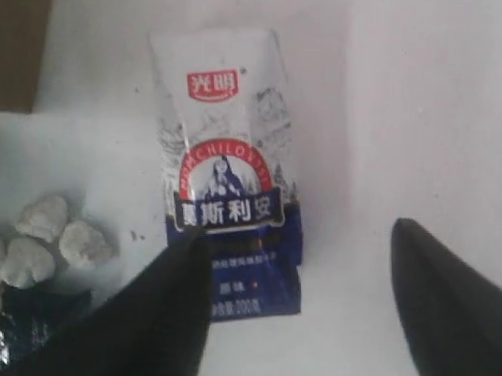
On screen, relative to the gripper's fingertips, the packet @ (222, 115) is higher.
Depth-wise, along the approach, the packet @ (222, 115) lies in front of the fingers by 5 cm.
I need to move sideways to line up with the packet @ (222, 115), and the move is 2 cm to the left.
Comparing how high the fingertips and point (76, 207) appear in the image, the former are lower.
